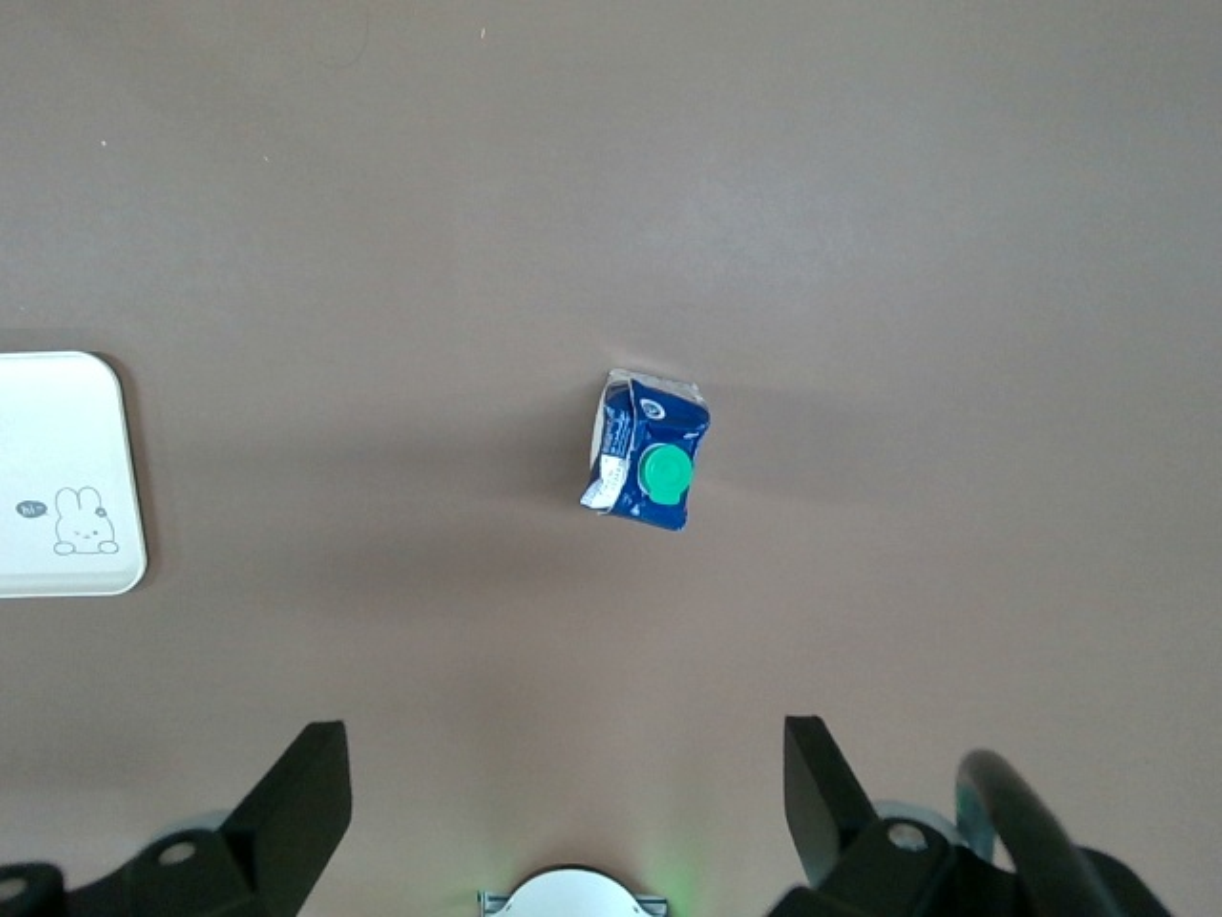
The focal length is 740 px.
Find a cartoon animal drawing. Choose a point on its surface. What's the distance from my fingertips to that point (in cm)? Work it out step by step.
Where the fingertips would meet: pixel (566, 730), depth ≈ 16.4 cm
Cartoon animal drawing: pixel (83, 526), depth ≈ 66.3 cm
Ahead = object depth − fingertip depth = 66.3 − 16.4 = 49.9 cm
Right of the fingertips ≈ -47.1 cm
Down from the fingertips ≈ -0.1 cm
Total distance = √(ahead² + right² + down²) = √(49.9² + (-47.1)² + (-0.1)²) = 68.6 cm
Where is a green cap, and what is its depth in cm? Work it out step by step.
Position in the image: (663, 476)
Edge pixels: (665, 446), (665, 505)
Size in the image = 505 − 446 = 59 px
Real size ≈ 3.5 cm
Depth = focal length × real size ÷ size in the image = 740 × 3.5 ÷ 59 = 43.9 cm
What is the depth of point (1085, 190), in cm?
59.2
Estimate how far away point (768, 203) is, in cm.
60.1
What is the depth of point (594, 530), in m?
0.658
